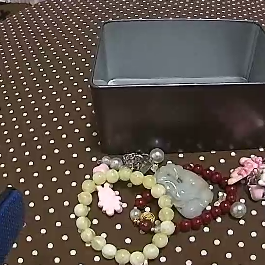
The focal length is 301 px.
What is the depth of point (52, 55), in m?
0.347
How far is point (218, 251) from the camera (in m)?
0.177
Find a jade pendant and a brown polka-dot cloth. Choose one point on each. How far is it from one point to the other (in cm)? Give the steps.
Jade pendant: pixel (184, 187), depth ≈ 20.3 cm
Brown polka-dot cloth: pixel (31, 90), depth ≈ 30.0 cm
Gap across the image ≈ 16.5 cm
Depth gap = 30.0 - 20.3 = 9.7 cm
Total distance = √(gap across the image² + depth gap²) = √(16.5² + 9.7²) = 19.1 cm
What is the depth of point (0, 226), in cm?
8.6
